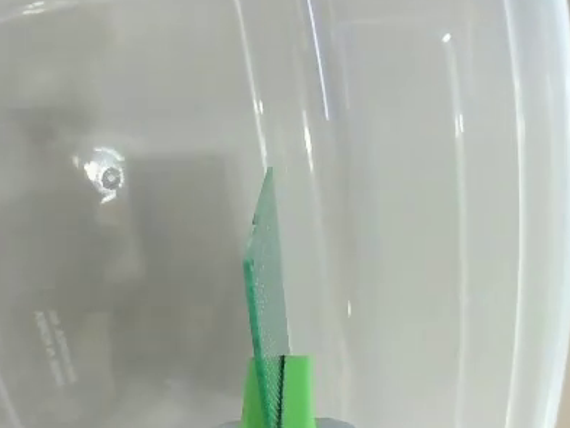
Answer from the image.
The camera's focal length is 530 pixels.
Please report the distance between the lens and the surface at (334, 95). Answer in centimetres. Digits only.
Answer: 20.5
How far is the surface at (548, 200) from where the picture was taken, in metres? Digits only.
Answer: 0.133
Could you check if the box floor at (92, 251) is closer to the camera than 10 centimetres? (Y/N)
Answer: N
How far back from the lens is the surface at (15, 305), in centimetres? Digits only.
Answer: 16.6
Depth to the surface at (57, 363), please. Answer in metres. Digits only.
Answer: 0.176
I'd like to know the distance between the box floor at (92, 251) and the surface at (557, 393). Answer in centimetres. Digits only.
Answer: 16.4
